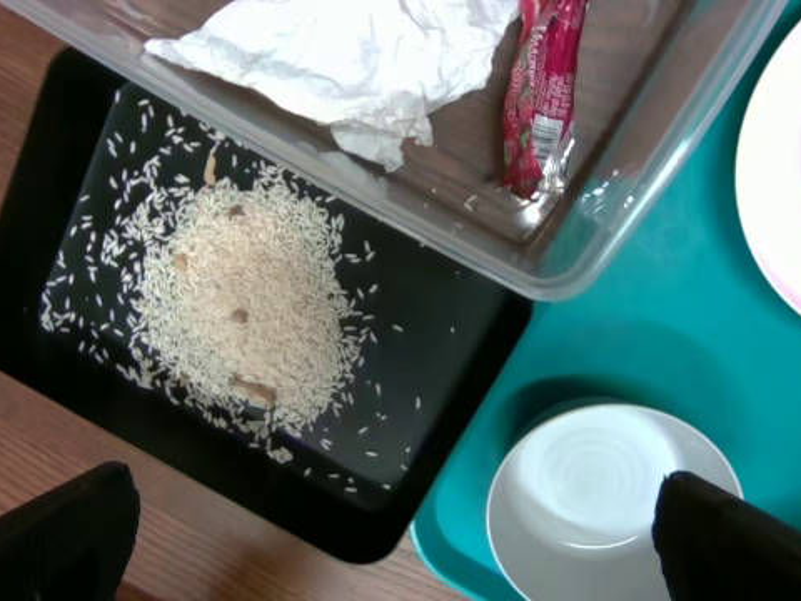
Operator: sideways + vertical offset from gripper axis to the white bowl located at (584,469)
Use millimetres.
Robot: In the tool frame, pointing the fingers straight at the white bowl located at (584,469) calls for a shift of 103 millimetres right and 149 millimetres down.
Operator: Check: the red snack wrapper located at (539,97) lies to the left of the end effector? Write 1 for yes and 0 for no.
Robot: 0
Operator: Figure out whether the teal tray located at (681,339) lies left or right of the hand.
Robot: Confirmed: right.
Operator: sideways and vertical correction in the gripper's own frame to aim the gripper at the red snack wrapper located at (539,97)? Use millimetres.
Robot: To center the red snack wrapper located at (539,97) on the tool axis, the gripper moves 61 millimetres right and 46 millimetres up.
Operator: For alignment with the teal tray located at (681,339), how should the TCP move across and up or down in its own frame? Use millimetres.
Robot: To center the teal tray located at (681,339) on the tool axis, the gripper moves 150 millimetres right and 76 millimetres down.
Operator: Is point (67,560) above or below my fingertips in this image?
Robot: Point (67,560) appears below the fingertips in the image.
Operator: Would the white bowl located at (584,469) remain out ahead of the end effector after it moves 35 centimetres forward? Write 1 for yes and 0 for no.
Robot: 0
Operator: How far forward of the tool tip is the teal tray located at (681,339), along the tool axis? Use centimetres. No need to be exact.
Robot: 18 centimetres forward.
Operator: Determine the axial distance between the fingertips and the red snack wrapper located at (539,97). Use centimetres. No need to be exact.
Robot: That'd be 18 centimetres.
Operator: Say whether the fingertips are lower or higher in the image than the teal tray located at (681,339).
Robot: In the image, the fingertips appear lower than the teal tray located at (681,339).
